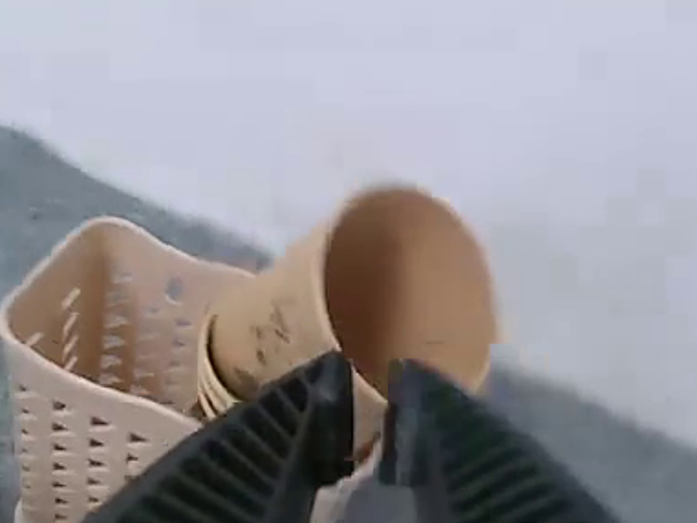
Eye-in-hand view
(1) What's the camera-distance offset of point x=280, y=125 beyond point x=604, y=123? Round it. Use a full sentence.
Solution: The distance from the camera to point x=280, y=125 exceeds that to point x=604, y=123 by 8 cm.
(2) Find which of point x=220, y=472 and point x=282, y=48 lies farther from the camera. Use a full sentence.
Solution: Ranking point x=220, y=472 and point x=282, y=48 by depth, the farther comes out as point x=282, y=48.
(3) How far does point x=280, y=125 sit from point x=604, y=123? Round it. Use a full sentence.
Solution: Between point x=604, y=123 and point x=280, y=125, the distance is 22 cm.
